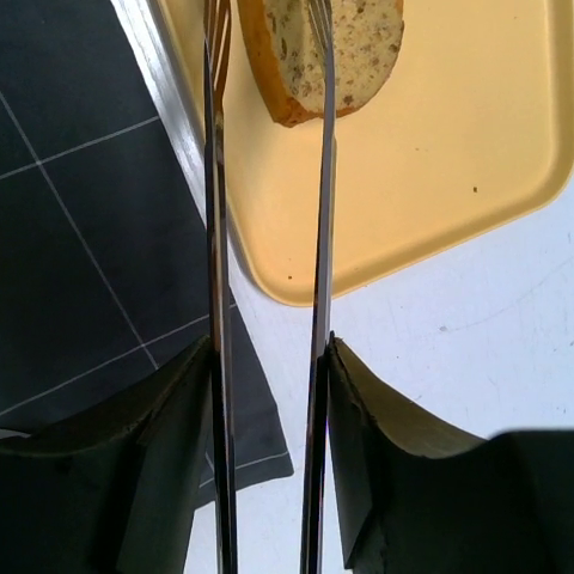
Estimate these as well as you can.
Poking the grey placemat seen at (93,292) so it moves toward the image's vertical centre line: left or right side?
Answer:
Left.
If I add a logo on one half, which half keeps it off the part of the yellow tray seen at (463,146), left or right?
Answer:
Left.
